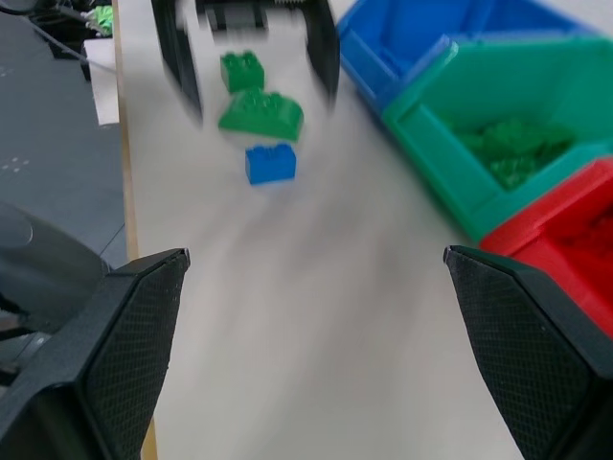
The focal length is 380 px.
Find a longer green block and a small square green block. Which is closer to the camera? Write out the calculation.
Longer green block: pixel (261, 114), depth ≈ 28.0 cm
Small square green block: pixel (241, 70), depth ≈ 30.8 cm
Depths: 28.0 < 30.8
Answer: longer green block
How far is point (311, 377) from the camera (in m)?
0.180
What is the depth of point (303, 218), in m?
0.245
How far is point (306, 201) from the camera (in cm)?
25.4
